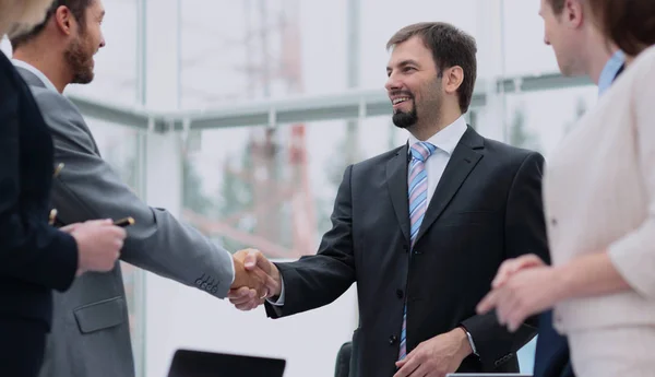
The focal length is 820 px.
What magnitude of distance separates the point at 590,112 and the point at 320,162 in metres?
3.70

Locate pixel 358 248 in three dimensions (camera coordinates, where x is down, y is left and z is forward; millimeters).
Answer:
(195, -101, 2660)

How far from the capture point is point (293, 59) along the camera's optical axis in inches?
204

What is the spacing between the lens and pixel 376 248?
2.59m

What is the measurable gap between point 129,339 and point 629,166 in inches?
55.9

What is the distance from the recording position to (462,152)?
2615 millimetres

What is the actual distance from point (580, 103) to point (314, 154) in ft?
5.38

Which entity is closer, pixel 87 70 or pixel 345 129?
pixel 87 70

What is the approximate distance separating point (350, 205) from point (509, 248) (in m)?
0.60

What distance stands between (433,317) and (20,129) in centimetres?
134

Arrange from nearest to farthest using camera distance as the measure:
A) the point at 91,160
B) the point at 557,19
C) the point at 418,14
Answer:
the point at 557,19 < the point at 91,160 < the point at 418,14

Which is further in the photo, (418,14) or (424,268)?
(418,14)

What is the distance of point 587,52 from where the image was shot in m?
1.57

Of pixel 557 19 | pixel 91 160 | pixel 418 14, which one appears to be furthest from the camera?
pixel 418 14

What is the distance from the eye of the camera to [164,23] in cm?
545

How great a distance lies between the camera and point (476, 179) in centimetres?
254

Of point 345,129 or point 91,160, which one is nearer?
point 91,160

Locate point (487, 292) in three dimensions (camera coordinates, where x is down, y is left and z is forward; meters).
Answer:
(0.31, -0.48, 2.45)

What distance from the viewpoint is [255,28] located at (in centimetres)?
534

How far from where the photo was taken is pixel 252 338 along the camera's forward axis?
5012 millimetres

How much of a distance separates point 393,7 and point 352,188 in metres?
2.31

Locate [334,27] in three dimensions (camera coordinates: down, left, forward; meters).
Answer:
(-0.98, -0.04, 5.03)

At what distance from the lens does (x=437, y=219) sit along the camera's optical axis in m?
2.50
